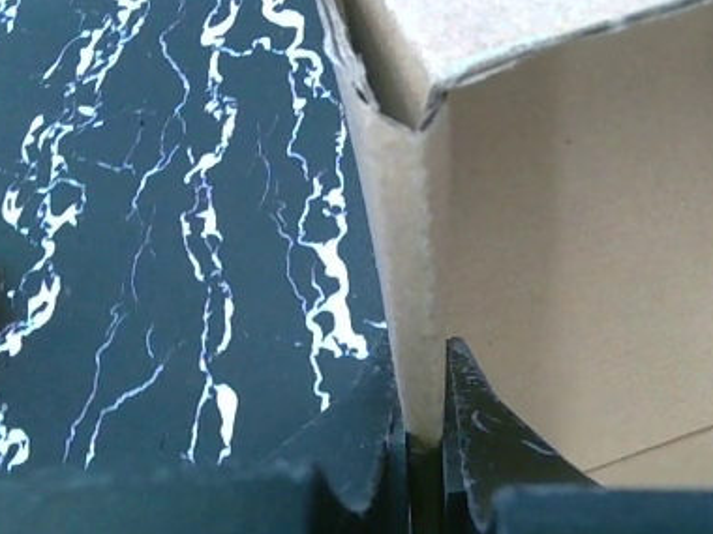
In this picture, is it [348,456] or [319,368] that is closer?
[348,456]

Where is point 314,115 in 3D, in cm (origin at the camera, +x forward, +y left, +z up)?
(38.2, 2.1, 7.9)

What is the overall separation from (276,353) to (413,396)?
0.719 ft

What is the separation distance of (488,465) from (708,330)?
0.12 meters

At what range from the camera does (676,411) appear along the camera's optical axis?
193mm

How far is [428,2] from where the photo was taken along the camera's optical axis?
81 millimetres

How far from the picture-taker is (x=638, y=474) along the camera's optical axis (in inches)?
8.16

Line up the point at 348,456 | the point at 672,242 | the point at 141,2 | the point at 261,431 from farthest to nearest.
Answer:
the point at 141,2 > the point at 261,431 > the point at 672,242 > the point at 348,456

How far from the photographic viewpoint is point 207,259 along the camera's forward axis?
0.36 meters

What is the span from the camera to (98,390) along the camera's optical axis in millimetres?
341

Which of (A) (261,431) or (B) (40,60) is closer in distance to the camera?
(A) (261,431)

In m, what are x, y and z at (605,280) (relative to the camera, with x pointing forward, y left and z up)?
(0.167, -0.059, -0.003)

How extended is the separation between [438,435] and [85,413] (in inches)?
10.92

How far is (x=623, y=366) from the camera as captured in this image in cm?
18.2

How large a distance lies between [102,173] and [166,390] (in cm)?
14.4

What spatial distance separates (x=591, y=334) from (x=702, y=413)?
49mm

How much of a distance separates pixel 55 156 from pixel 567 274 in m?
0.35

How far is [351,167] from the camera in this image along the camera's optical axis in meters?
0.36

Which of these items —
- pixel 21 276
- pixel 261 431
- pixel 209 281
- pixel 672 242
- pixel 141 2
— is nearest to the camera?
pixel 672 242

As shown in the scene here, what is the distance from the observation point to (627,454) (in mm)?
202

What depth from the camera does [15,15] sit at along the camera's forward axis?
0.52 m

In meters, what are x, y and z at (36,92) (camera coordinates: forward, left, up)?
(0.468, 0.193, 0.107)

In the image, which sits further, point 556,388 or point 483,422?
point 556,388
